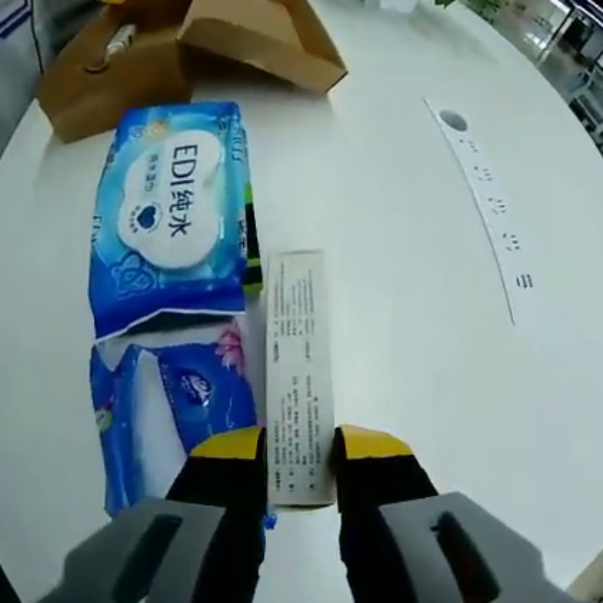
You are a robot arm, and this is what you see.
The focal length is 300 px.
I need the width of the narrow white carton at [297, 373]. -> 2.7cm
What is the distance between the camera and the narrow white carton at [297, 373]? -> 12.6cm
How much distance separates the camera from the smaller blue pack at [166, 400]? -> 12.4cm
